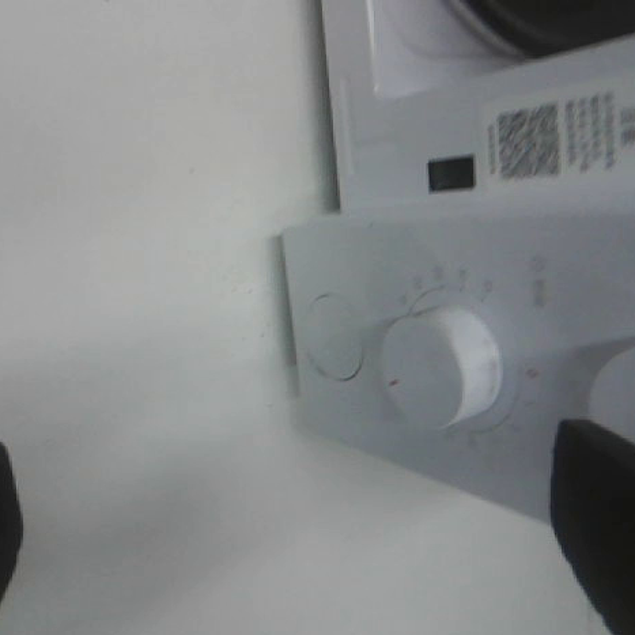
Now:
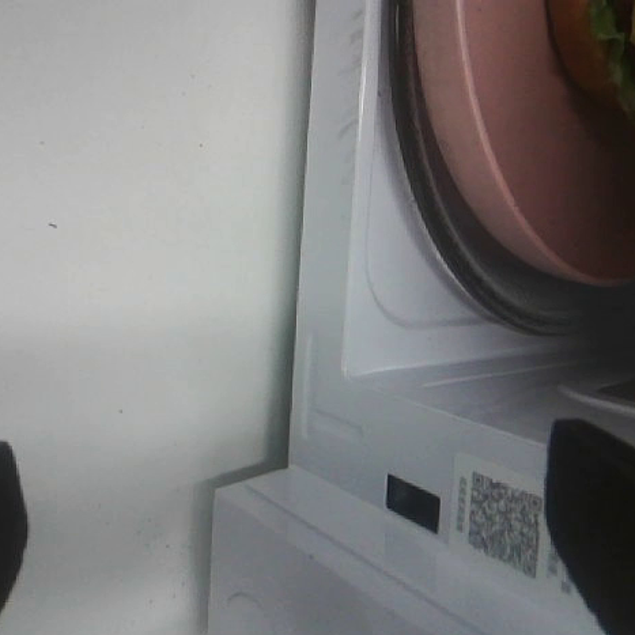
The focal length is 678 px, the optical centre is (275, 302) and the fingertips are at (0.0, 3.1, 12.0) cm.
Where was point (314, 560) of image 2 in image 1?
[374, 225]
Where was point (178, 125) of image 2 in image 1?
out of view
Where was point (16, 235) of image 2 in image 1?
out of view
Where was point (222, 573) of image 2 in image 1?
[300, 291]
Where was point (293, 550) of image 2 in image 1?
[356, 228]
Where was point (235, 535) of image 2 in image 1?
[308, 247]
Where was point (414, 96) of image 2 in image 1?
out of view
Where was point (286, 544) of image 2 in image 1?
[349, 227]
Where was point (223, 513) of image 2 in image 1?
[294, 236]
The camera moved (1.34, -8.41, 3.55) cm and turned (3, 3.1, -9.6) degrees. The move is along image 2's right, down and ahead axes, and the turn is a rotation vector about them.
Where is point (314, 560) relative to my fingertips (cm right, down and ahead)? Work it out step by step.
Same point in image 1: (374, 225)
Lens distortion: small
With the camera's turn undone = (374, 225) rotated by (-3, -3.1, 9.6) degrees = (345, 275)
Parallax in y = 275 - 560 = -285 px
Pixels from centre = 275 - 302 = -27 px
Depth = (focal length × move down - pixels from centre × move ahead) / parallax = (678 × (-8.41) - (-27) × 3.55) / (-285) = (-5701.98 - (-95.85)) / (-285) = -5606.13 / (-285) = 19.7 cm
Right of the camera = (x - centre x) × depth / focal length = (314 - 275) × 19.7 / 678 = 1.1 cm
Down from the camera = (y - centre y) × depth / focal length = (560 - 302) × 19.7 / 678 = 7.5 cm
From the fingertips = (right, down, depth) - fingertips = (1.1, 7.5, 19.7) - (0.0, 3.1, 12.0) = (1.1, 4.4, 7.7) cm
Between the fingers? no
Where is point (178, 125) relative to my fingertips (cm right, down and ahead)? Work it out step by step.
Same point in image 1: out of view, so can't triangulate
Estimated depth ≈ 23.1 cm
Right of the camera = (x - centre x) × depth / focal length = (178 - 275) × 23.1 / 678 = -3.3 cm
Down from the camera = (y - centre y) × depth / focal length = (125 - 302) × 23.1 / 678 = -6.0 cm
From the fingertips = (right, down, depth) - fingertips = (-3.3, -6.0, 23.1) - (0.0, 3.1, 12.0) = (-3.3, -9.1, 11.1) cm
Between the fingers? no
